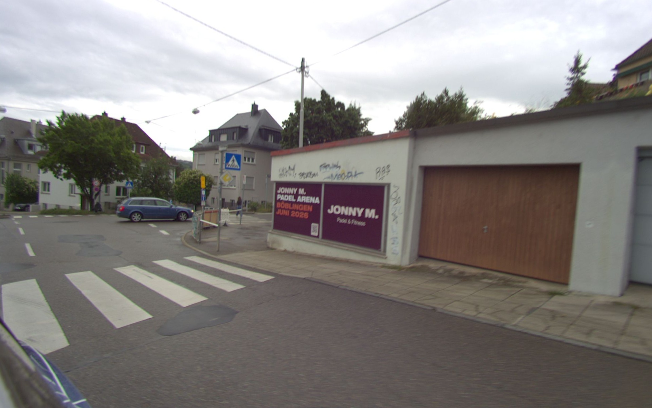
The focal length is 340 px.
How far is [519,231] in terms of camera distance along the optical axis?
698 centimetres

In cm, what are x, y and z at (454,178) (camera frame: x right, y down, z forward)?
(315, -56, 798)

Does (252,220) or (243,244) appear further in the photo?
(252,220)

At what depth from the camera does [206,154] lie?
46.8 meters

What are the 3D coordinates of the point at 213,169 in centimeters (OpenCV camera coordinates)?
(-1457, -443, 4572)

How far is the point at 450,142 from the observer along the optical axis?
7.86m

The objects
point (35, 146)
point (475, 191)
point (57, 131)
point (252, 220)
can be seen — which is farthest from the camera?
point (35, 146)

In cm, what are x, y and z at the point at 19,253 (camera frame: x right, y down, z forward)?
(-833, 135, 935)

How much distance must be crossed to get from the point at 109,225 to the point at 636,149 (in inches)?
798

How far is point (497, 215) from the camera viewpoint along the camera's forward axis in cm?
727

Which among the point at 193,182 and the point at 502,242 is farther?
the point at 193,182

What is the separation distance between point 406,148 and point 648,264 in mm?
4916

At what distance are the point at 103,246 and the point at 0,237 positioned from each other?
4518mm

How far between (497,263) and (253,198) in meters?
36.7

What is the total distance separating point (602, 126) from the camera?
5.87m

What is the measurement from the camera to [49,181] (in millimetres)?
45141

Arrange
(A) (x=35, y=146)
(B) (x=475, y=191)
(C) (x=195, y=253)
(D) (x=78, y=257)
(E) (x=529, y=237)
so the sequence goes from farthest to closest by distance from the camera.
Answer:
1. (A) (x=35, y=146)
2. (C) (x=195, y=253)
3. (D) (x=78, y=257)
4. (B) (x=475, y=191)
5. (E) (x=529, y=237)

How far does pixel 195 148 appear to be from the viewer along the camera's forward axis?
4805 cm

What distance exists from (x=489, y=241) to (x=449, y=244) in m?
0.91

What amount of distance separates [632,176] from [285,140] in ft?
122

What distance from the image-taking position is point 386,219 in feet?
29.5

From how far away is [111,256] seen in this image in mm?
9433
